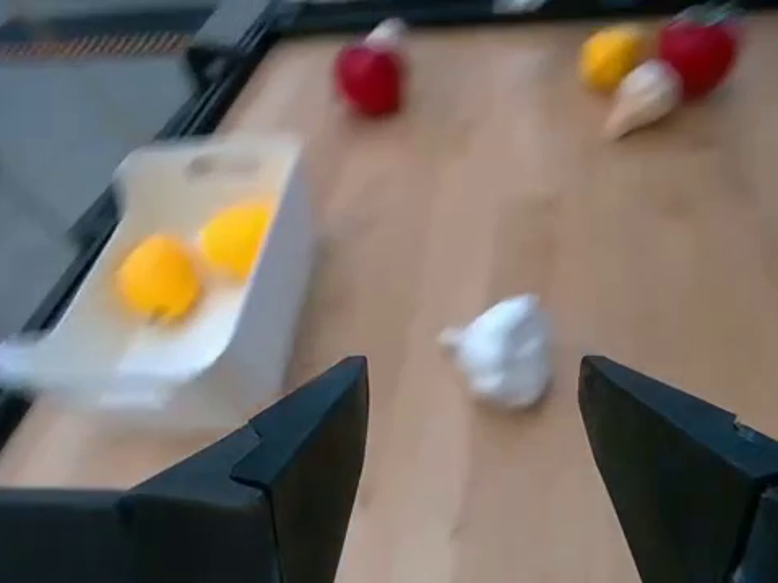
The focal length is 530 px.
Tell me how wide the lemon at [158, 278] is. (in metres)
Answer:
0.054 metres
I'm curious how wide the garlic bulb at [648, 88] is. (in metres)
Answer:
0.043 metres
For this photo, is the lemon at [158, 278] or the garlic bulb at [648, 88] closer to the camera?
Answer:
the lemon
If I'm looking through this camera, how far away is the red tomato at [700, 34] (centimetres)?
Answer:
42.8 centimetres
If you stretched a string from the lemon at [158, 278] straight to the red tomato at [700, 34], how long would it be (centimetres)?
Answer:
46.1 centimetres
